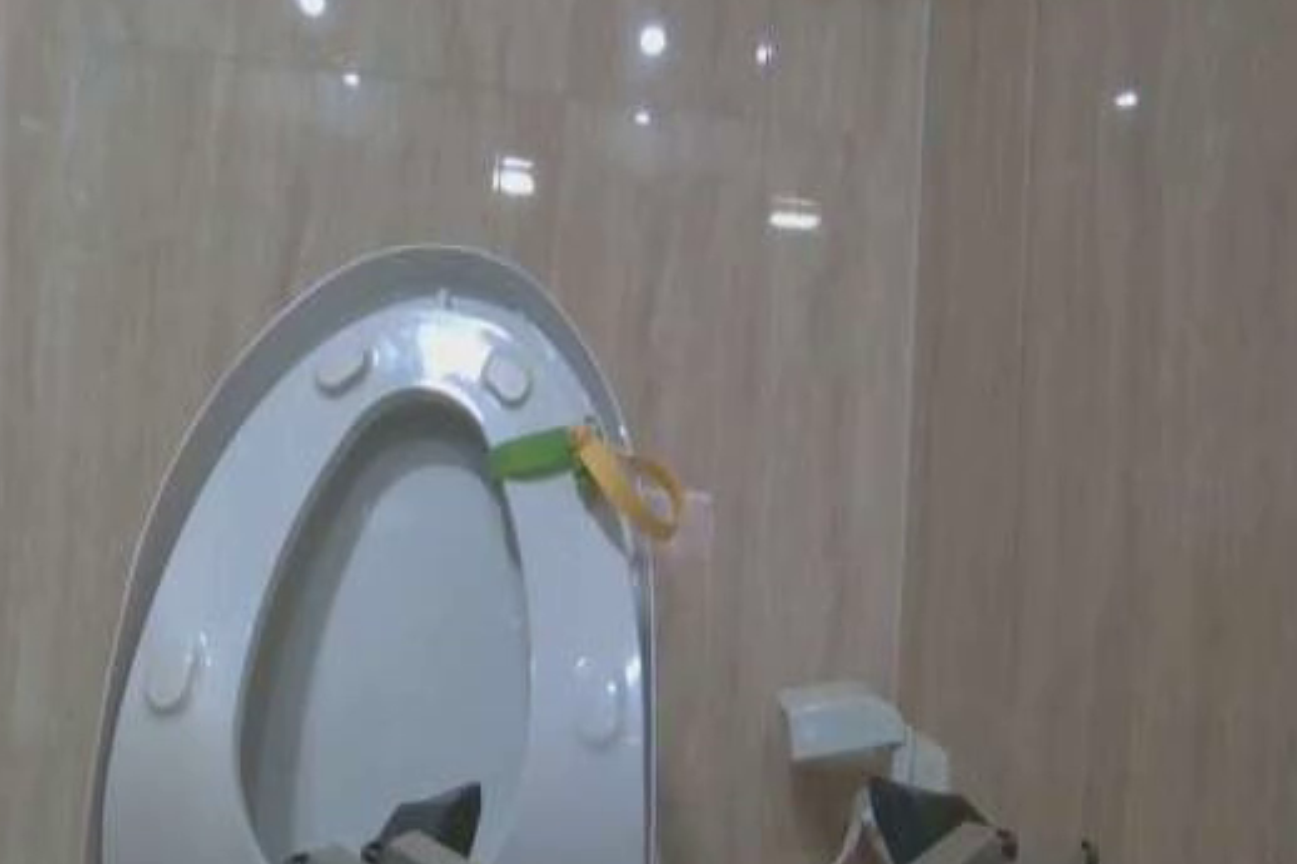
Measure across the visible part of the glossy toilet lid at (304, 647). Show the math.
True size ≈ 39.2 cm
Endpoints: (116, 647), (649, 647)
Size in pixels = 649 − 116 = 533 px
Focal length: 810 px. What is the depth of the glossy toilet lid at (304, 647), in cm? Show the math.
Distance = focal length × true size / size in pixels = 810 × 39.2 / 533 = 59.6 cm
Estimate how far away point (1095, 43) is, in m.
0.590
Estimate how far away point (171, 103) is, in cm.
92.3
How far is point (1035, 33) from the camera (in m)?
0.680
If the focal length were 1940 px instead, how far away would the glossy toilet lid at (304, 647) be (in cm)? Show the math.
Distance = focal length × true size / size in pixels = 1940 × 39.2 / 533 = 142.7 cm
